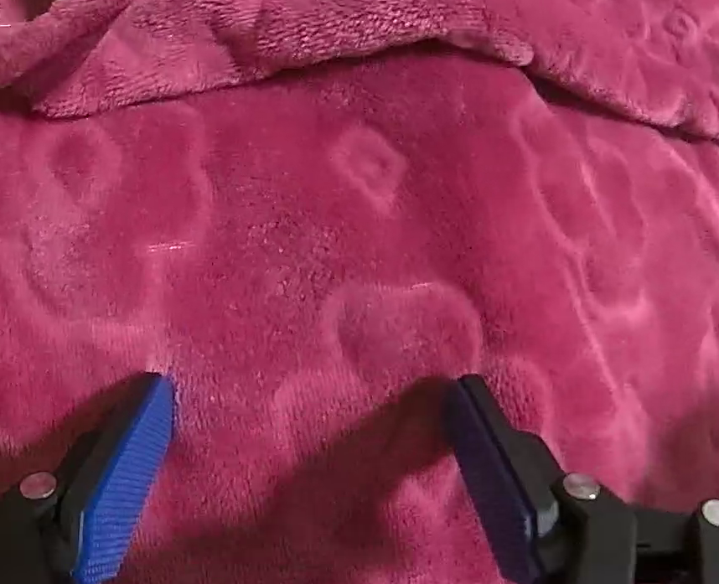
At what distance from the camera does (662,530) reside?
70mm

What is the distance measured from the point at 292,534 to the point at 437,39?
5.40 inches

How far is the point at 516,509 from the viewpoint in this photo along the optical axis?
0.254 ft

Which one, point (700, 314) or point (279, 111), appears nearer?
point (279, 111)

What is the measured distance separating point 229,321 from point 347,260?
0.103ft

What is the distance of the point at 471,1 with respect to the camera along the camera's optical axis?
5.37 inches

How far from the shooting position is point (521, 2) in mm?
147

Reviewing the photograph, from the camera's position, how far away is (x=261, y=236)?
4.71 inches

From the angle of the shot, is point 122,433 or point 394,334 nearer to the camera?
point 122,433

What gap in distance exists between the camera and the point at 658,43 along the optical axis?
0.610 ft

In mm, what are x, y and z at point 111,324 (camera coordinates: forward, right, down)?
(106, -55, 8)

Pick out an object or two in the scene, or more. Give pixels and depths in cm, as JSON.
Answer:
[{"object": "magenta fleece garment", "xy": [319, 199], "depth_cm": 12.5}, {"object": "cloth", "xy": [403, 32], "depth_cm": 13.2}]

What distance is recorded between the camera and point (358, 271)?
0.404ft

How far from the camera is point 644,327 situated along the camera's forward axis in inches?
5.89

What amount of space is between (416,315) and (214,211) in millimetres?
54

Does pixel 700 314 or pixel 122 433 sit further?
pixel 700 314

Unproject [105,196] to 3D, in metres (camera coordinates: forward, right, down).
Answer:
(0.112, -0.061, -0.022)

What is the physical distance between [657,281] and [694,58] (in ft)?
0.432
